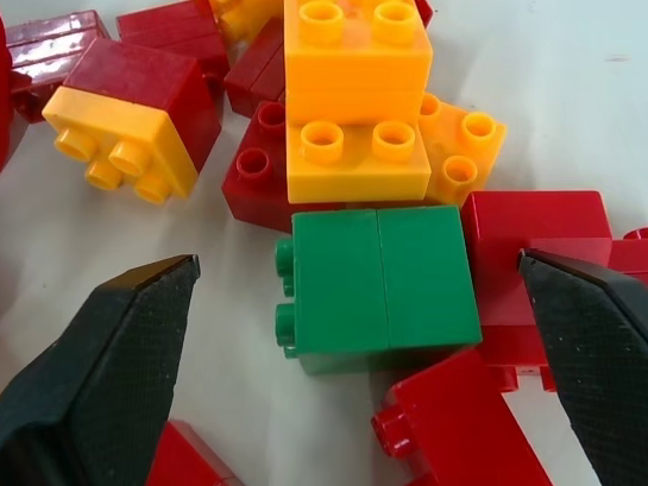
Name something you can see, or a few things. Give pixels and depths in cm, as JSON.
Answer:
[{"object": "yellow-orange brick", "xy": [359, 99], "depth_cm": 10.7}]

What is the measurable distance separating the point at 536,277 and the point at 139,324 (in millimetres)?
73

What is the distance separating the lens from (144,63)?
0.121 meters

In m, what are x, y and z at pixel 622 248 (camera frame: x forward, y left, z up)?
(0.111, -0.073, -0.001)

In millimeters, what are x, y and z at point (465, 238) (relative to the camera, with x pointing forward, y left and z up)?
(112, -34, 1)

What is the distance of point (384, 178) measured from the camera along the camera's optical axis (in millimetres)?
105

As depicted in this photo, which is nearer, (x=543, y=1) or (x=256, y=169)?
(x=256, y=169)

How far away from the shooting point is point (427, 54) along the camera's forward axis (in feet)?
0.322

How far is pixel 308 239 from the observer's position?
104 millimetres

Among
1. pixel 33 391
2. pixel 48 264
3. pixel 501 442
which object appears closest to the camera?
pixel 33 391

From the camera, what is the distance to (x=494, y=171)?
0.144 m

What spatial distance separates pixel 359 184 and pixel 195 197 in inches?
2.16

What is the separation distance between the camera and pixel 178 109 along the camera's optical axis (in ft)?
0.390

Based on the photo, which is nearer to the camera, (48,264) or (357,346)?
(357,346)

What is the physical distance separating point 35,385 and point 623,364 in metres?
0.079

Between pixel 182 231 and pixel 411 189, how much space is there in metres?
0.066

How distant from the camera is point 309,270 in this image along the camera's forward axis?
0.101m

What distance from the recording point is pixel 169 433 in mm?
94
